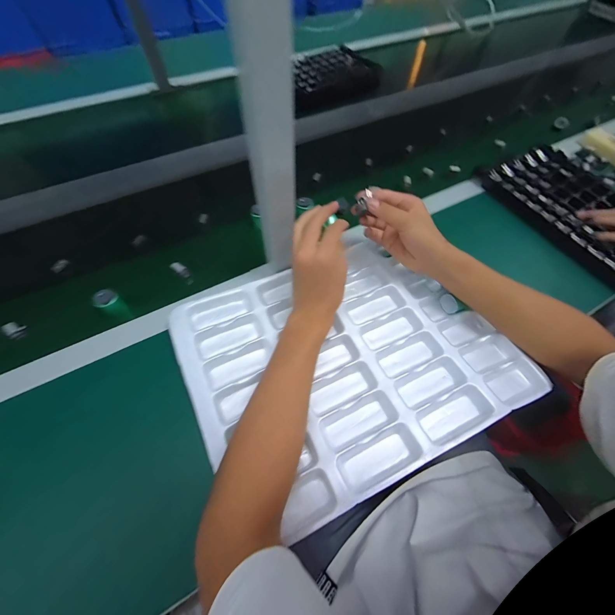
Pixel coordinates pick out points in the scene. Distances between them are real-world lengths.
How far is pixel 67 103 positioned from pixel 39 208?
38.0 centimetres

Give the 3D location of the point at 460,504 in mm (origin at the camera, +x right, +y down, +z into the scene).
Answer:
(230, 296, 407)

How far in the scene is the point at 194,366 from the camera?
1.151 feet

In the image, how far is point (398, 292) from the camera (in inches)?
16.82

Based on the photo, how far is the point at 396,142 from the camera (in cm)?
63.4

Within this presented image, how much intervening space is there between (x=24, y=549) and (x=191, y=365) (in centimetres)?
26.7

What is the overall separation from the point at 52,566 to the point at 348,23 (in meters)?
1.538

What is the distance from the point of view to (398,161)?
2.034 feet

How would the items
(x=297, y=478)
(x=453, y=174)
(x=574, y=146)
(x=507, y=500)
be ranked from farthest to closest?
(x=574, y=146)
(x=453, y=174)
(x=507, y=500)
(x=297, y=478)

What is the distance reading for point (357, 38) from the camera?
1.005 metres

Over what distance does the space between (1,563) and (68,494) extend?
0.282ft

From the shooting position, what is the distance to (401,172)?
591 mm

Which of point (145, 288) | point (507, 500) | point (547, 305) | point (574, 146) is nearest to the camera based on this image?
point (547, 305)

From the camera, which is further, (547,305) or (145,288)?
(145,288)

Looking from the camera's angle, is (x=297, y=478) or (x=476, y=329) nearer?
(x=297, y=478)

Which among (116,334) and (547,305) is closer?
(547,305)

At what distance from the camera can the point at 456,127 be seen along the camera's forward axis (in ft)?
2.180

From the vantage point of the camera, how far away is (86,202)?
564 millimetres

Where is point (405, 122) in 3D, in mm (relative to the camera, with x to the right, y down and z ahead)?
(231, -436, 640)

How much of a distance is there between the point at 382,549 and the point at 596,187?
2.547 ft

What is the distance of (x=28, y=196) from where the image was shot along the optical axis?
0.563 m

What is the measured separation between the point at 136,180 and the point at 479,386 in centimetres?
73.4

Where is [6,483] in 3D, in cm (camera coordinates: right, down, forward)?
(-35.2, 20.7, 31.8)
